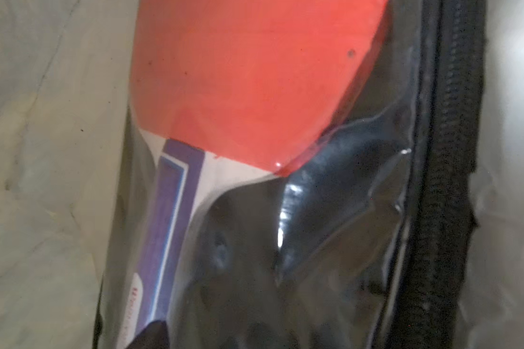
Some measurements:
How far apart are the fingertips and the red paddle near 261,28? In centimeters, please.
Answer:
8.5 centimeters
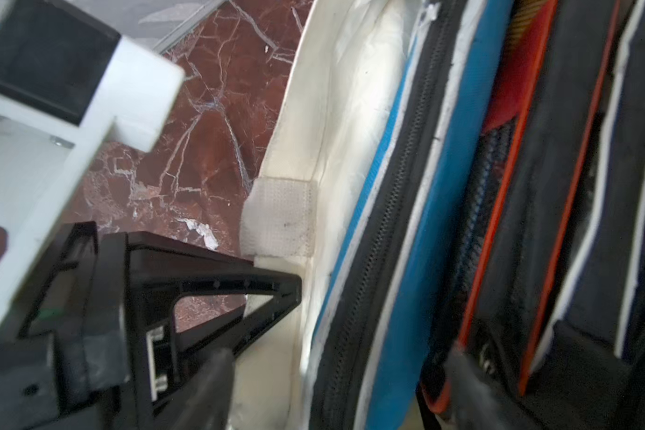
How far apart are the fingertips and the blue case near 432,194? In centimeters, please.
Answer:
6.2 centimeters
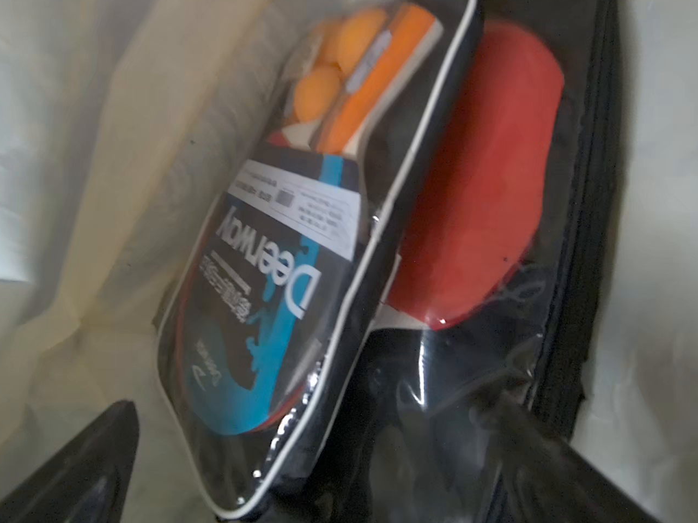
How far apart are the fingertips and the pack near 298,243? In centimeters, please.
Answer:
9.3 centimeters
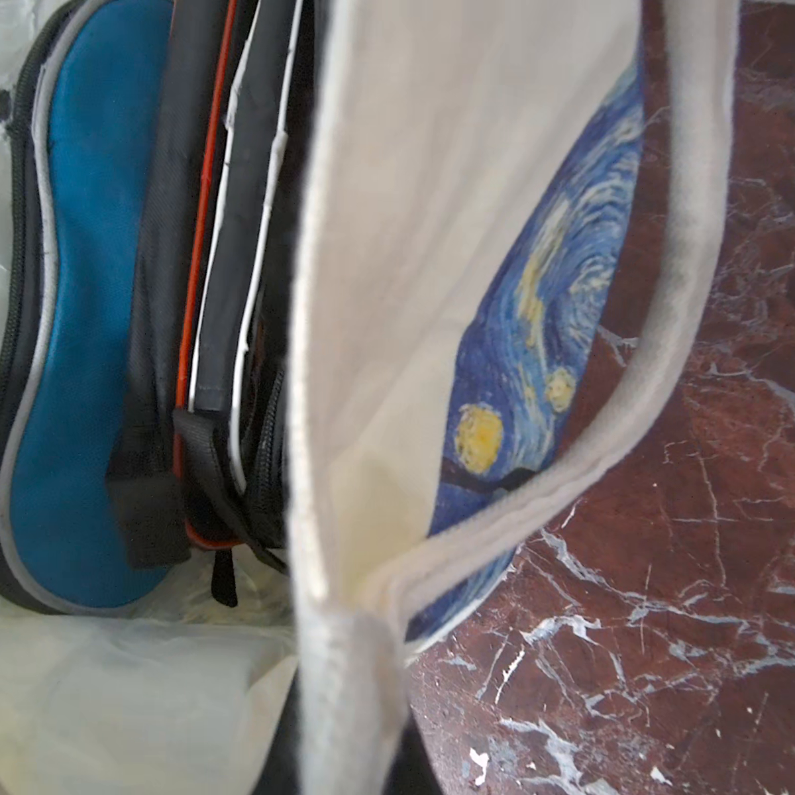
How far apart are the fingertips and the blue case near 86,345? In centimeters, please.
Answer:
13.5 centimeters
